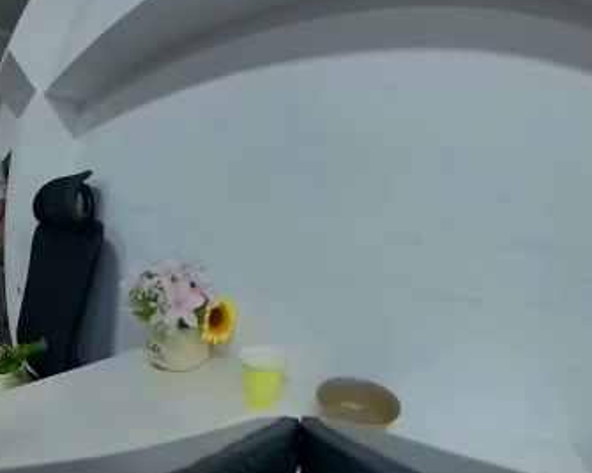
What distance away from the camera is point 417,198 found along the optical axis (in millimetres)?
357

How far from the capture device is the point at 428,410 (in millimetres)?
321

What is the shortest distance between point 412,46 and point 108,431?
688mm

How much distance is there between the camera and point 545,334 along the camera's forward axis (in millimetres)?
264

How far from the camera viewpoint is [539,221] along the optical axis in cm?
28.3

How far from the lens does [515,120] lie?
303 millimetres

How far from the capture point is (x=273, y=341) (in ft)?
1.46

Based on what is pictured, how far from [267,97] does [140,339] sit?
64.8 centimetres

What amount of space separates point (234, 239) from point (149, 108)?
1.516 feet

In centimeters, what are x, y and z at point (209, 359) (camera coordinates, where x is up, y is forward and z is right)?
(-23.5, 47.1, -17.2)

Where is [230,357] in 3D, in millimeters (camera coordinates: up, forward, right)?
(-236, 482, -132)

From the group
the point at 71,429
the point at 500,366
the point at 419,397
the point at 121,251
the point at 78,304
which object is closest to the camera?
the point at 71,429

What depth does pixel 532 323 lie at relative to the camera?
27.4 cm

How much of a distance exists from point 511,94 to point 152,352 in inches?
27.48

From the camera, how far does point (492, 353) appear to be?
0.29 m

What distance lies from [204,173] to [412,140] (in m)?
0.39

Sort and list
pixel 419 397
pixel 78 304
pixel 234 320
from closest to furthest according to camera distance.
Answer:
pixel 419 397, pixel 234 320, pixel 78 304

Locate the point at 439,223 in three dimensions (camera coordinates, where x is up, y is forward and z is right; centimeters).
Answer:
(2.3, 34.3, 19.5)

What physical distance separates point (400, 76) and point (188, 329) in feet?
1.73

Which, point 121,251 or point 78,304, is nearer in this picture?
point 78,304

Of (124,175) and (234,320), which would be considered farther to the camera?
(124,175)

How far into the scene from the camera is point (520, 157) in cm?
29.9

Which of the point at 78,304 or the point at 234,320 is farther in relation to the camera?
the point at 78,304
